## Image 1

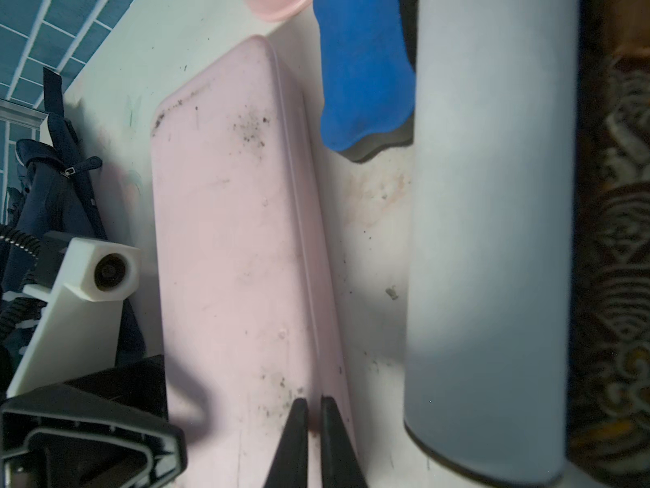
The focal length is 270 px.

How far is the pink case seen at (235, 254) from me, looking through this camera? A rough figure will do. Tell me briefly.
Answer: Roughly 12cm from the viewpoint.
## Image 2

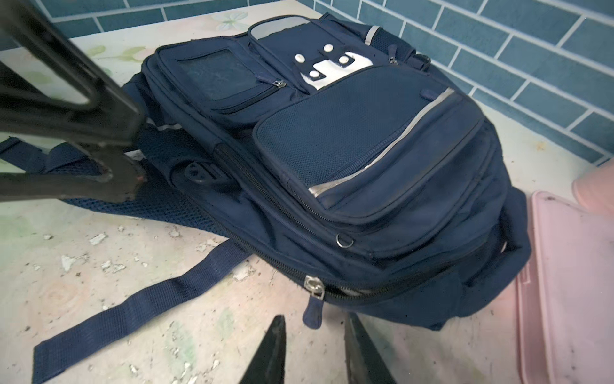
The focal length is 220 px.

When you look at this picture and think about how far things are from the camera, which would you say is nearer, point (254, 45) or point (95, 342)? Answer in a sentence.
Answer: That's point (95, 342).
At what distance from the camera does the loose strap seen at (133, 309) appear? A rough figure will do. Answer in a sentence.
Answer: That's 17cm.
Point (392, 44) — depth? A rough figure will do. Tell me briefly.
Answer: 34cm from the camera.
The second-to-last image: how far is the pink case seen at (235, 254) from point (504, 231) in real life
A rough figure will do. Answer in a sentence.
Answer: It comes to 9cm.
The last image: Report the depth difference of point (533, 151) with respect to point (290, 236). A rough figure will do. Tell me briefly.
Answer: Around 16cm deeper.
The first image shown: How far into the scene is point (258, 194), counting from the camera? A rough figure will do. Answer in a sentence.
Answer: That's 11cm.
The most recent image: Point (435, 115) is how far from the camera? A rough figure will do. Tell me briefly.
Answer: Estimated at 23cm.
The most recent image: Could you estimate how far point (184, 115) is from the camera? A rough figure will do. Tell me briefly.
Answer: Somewhere near 21cm.
